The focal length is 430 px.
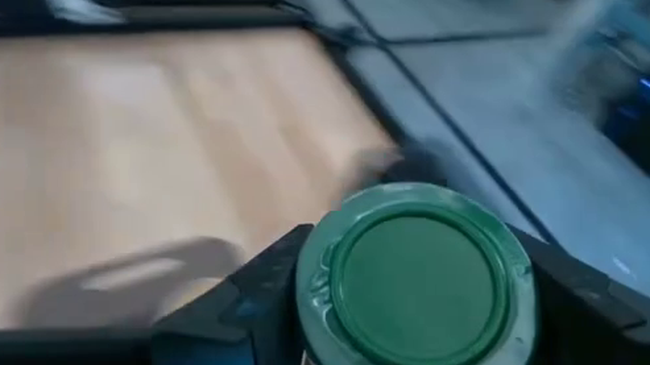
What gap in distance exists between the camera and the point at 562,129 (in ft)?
7.802

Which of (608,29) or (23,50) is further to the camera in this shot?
(608,29)

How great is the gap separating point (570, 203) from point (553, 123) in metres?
0.615

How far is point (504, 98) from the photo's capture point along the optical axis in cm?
239.0

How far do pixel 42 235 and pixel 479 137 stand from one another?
2008 millimetres

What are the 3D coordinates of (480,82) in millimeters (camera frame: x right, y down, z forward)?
(915, -589, 2418)

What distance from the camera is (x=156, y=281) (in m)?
0.336

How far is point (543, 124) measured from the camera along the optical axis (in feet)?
7.731

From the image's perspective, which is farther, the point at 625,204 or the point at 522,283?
the point at 625,204

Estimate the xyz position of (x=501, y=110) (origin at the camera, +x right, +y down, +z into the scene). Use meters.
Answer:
(0.993, -0.407, 2.305)

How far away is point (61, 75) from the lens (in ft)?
1.635

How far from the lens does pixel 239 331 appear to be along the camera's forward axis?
0.058m

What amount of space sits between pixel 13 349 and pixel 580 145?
2.771 m

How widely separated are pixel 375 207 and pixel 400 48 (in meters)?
2.449

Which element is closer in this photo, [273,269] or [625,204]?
[273,269]

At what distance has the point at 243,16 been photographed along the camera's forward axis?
63.5 cm

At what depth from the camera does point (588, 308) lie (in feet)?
0.204

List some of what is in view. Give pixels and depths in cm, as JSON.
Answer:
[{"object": "green-lidded spice jar", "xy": [417, 293], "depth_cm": 7.8}]
